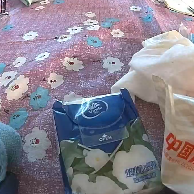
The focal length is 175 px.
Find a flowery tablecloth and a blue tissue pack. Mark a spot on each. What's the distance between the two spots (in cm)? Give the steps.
Flowery tablecloth: at (64, 50), depth ≈ 18.6 cm
Blue tissue pack: at (106, 152), depth ≈ 9.8 cm
Difference across the image ≈ 10.7 cm
Depth difference = 18.6 - 9.8 = 8.8 cm
Total distance = √(difference across the image² + depth difference²) = √(10.7² + 8.8²) = 13.9 cm
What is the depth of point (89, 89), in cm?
15.4
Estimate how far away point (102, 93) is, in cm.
15.2
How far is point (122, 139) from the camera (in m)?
0.102
